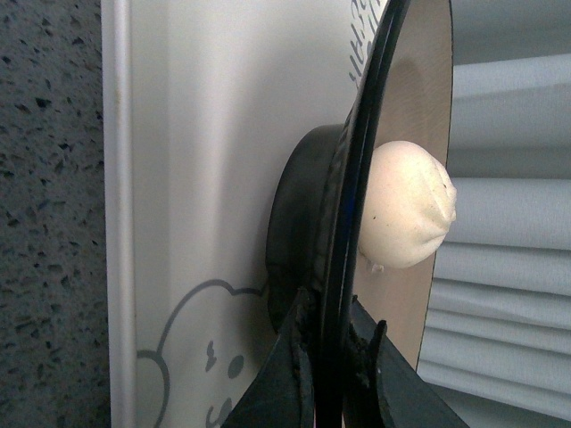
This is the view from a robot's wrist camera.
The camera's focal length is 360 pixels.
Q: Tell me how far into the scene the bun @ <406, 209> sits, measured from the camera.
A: 5.4 inches
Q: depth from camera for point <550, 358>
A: 11.9 inches
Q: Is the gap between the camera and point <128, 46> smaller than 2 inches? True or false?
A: false
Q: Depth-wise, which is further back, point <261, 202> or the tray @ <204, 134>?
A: point <261, 202>
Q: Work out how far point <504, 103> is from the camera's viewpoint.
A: 11.5 inches
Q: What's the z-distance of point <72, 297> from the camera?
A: 3.3 inches
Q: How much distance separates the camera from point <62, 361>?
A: 3.3 inches
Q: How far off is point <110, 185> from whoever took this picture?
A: 3.3 inches
